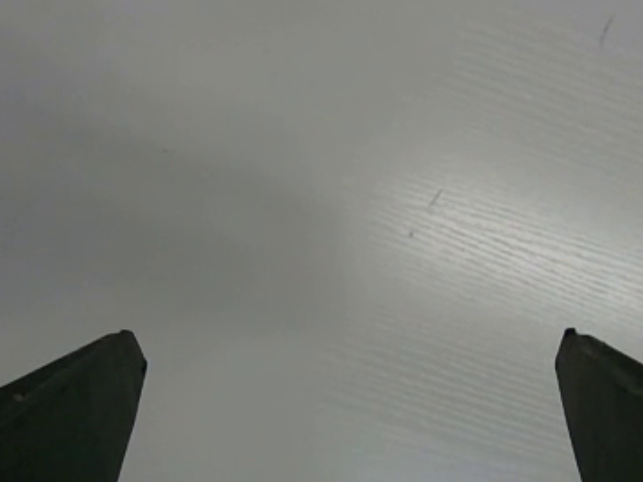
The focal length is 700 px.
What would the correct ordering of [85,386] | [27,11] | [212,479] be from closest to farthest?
[85,386], [27,11], [212,479]

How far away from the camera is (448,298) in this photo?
1.096 feet

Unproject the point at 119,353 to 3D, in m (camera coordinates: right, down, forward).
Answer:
(-0.039, 0.022, 0.139)

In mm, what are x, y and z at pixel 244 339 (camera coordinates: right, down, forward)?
(-35, 46, 331)

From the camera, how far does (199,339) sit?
330 mm

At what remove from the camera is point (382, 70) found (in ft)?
1.05

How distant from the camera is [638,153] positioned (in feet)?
1.09

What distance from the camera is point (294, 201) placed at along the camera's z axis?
0.33 meters

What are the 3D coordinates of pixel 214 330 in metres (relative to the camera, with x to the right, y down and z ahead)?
(-0.049, 0.042, 0.330)

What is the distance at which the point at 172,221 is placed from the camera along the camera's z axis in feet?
1.06

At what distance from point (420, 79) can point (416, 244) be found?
0.250ft

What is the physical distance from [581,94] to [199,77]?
177mm

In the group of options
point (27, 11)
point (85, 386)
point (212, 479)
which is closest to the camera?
point (85, 386)

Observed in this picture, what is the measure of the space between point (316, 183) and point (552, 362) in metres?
0.15

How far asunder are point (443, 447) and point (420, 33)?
7.84 inches

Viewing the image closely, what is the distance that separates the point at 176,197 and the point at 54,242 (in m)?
0.06

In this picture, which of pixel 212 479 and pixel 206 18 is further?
pixel 212 479

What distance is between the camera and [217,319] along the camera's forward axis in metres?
0.33

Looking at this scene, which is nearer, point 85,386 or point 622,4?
point 85,386

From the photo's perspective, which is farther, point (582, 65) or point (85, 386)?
point (582, 65)

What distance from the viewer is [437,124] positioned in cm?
32.5

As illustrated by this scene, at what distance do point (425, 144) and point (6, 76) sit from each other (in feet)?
0.61

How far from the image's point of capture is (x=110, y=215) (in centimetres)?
32.2
